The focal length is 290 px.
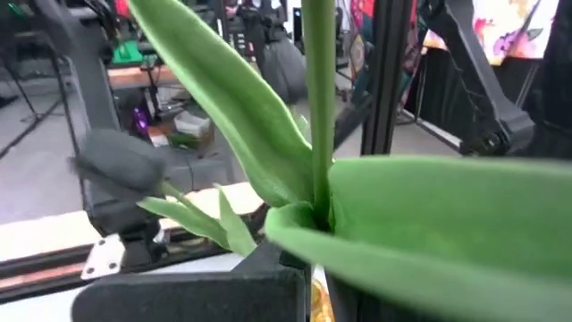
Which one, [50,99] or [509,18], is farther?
[50,99]

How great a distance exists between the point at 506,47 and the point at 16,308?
2313 millimetres

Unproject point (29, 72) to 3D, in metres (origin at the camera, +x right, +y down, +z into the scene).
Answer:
(-3.186, -1.115, 3.514)

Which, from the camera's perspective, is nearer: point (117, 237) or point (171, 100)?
point (117, 237)

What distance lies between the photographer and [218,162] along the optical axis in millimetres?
1774

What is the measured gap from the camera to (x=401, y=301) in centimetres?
4.3

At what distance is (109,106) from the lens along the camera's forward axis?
1.243 feet

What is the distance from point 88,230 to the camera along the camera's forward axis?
0.494 m

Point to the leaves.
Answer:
(241, 106)

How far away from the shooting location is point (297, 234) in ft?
0.243

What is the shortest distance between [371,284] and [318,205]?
0.039 meters

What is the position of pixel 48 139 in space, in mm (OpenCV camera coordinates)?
(-2243, -232, 2674)

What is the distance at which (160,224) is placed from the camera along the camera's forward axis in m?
0.439

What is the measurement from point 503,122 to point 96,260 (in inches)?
26.81

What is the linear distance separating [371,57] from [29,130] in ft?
11.679

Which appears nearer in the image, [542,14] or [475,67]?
[475,67]

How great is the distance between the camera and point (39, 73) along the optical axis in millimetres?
3604

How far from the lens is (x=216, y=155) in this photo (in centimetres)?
184.8
